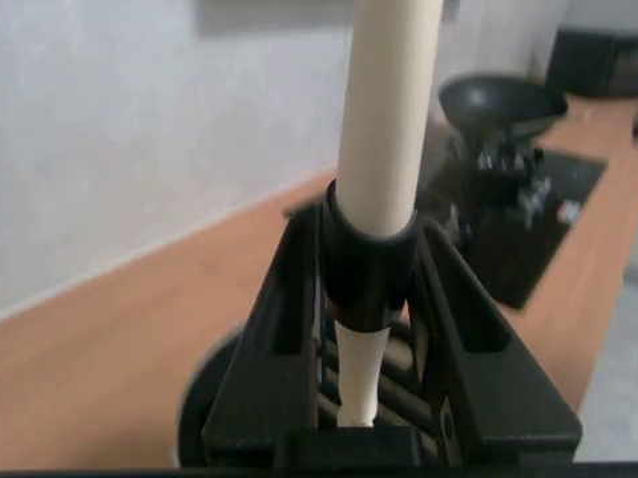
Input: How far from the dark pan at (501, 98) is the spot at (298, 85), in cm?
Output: 52.6 centimeters
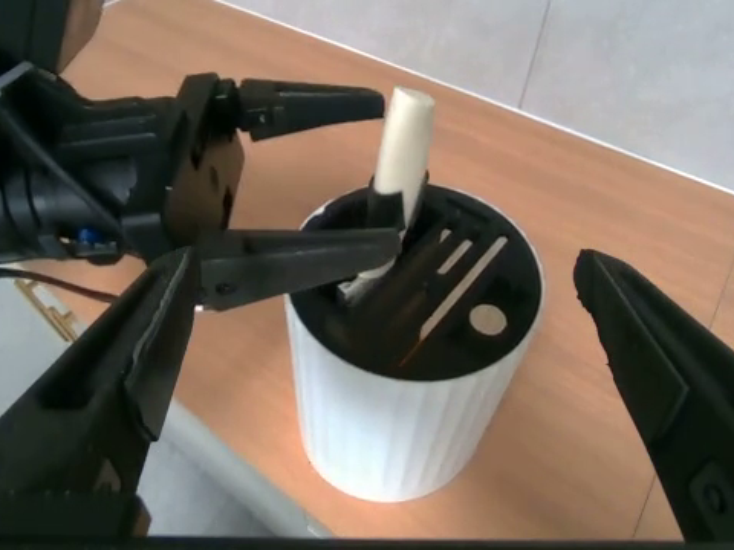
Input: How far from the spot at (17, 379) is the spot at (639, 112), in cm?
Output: 134.7 centimeters
